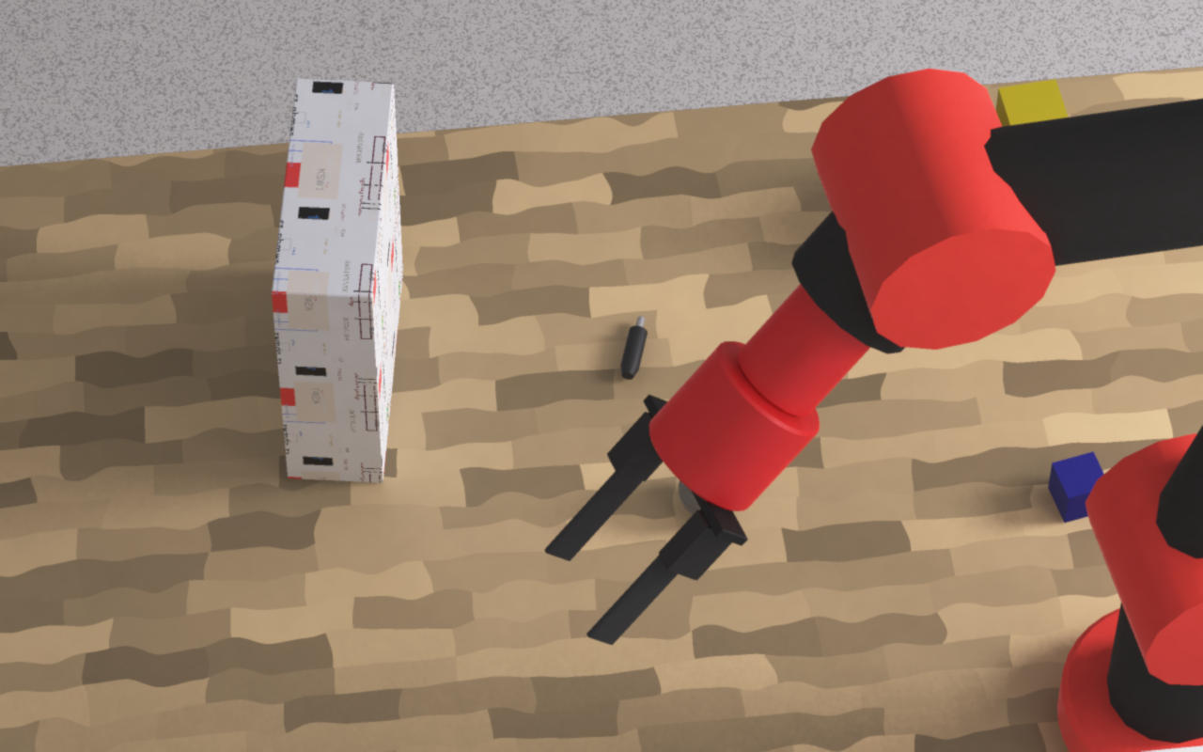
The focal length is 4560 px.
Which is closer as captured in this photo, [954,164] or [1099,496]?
[954,164]

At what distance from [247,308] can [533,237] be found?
0.20 m

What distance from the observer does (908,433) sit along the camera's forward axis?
294.0 cm

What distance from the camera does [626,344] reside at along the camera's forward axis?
2.97 m

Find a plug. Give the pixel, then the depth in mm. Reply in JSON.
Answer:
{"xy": [633, 350], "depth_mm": 2961}

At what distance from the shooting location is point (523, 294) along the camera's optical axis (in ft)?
9.85

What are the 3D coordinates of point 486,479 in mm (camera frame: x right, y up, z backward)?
(-74, -66, -2917)

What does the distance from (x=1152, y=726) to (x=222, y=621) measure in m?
0.58

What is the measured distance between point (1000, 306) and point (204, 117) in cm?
161.7

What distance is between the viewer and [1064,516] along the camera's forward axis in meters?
2.90

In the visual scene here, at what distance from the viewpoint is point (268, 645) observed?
9.330 feet

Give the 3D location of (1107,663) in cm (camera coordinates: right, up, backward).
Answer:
(31.0, -17.6, -279.9)

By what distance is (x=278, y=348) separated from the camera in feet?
9.18

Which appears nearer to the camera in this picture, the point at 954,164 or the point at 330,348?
the point at 954,164

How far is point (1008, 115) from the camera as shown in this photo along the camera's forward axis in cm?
304.1

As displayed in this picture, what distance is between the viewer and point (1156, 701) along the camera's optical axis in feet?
8.97

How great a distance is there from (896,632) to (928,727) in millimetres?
71

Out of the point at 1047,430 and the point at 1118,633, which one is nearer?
the point at 1118,633
